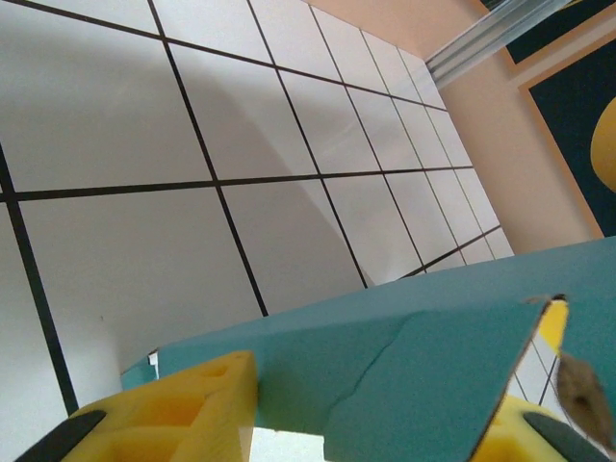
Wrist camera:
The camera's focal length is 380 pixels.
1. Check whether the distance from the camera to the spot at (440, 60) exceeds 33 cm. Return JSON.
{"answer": true}
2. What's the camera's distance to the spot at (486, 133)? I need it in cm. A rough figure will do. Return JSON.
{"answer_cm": 62}
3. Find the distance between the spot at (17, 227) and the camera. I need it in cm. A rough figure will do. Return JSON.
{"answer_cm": 15}
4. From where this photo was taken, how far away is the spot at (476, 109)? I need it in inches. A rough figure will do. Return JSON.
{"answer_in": 24}
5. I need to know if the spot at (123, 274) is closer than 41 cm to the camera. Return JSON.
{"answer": true}
